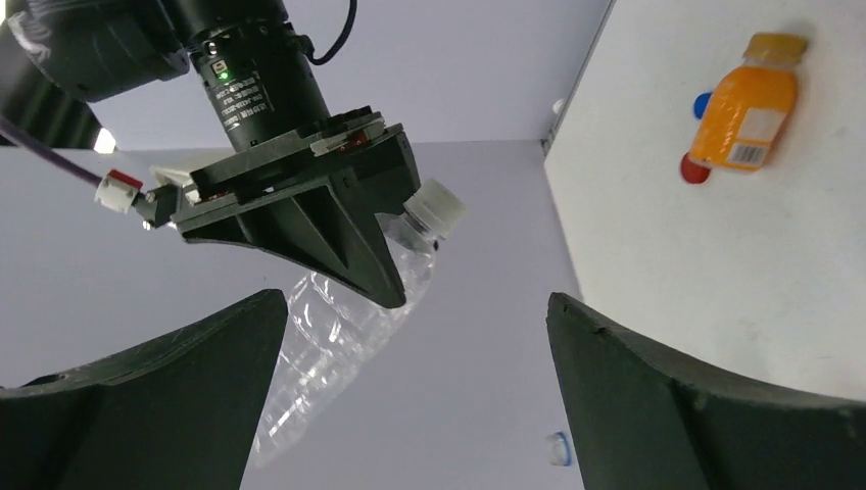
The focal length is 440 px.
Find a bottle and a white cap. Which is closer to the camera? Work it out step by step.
Bottle: at (750, 107), depth ≈ 38.9 cm
White cap: at (434, 204), depth ≈ 24.4 cm
Compare the depths: 24.4 < 38.9
Answer: white cap
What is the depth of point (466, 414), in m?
0.733
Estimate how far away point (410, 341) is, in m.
0.786
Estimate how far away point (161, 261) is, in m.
0.825
